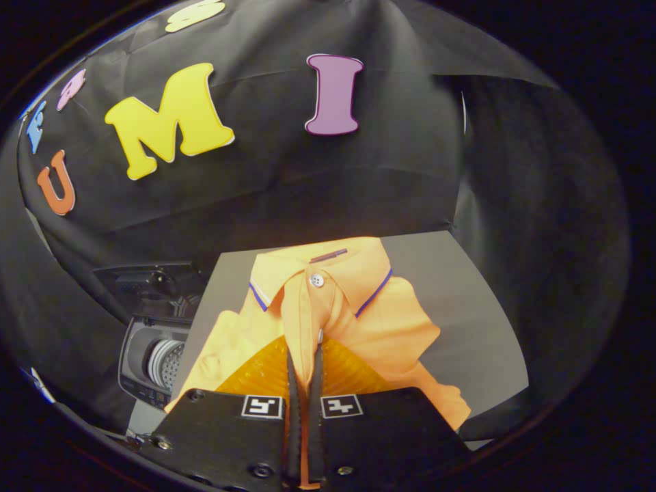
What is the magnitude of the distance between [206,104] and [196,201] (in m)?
0.327

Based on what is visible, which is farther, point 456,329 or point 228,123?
point 228,123

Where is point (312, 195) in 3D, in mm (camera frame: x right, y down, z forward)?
(-42, -166, 611)

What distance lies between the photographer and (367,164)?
55.8cm

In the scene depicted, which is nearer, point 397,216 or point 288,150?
point 288,150

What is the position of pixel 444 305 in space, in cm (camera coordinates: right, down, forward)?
(12.1, 6.9, 19.6)

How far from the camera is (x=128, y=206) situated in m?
0.484

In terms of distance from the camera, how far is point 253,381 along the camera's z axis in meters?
0.077

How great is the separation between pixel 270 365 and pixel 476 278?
0.804 ft

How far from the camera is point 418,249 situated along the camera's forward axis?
272 mm

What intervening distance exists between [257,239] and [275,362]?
0.629 metres

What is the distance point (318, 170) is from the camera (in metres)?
0.565

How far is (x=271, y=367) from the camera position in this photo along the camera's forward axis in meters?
0.091

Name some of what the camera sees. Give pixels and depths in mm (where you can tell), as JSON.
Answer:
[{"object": "washing machine", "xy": [154, 359], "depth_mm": 377}, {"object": "grey table", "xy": [465, 321], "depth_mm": 174}, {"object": "orange polo shirt", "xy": [342, 307]}]

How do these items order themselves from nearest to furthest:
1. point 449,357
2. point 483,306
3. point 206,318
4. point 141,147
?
1. point 449,357
2. point 483,306
3. point 206,318
4. point 141,147

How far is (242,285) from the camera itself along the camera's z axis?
0.274 m

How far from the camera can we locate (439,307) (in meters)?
0.195

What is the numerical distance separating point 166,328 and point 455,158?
37.99 inches
